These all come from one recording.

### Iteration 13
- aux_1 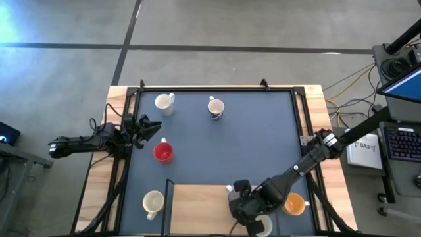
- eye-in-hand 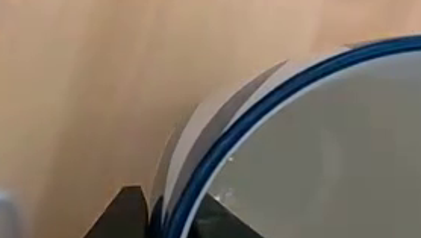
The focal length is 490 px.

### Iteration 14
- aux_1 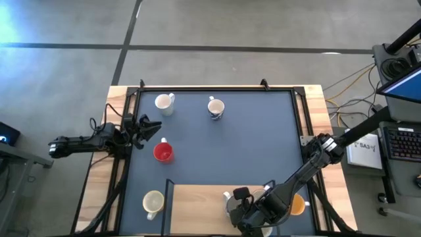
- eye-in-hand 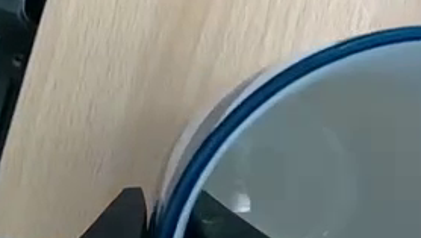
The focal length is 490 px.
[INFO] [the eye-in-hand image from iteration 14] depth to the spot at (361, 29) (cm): 20.5
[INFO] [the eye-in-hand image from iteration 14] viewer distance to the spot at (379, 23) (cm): 20.6
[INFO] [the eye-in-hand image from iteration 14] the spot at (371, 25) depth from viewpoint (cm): 20.6
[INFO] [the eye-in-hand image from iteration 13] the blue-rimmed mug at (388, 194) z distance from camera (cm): 13.4
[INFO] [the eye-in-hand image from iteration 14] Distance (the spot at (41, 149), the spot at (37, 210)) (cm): 2.2
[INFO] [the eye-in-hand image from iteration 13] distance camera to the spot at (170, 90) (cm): 18.5
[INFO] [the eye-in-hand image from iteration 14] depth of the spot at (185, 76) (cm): 18.7
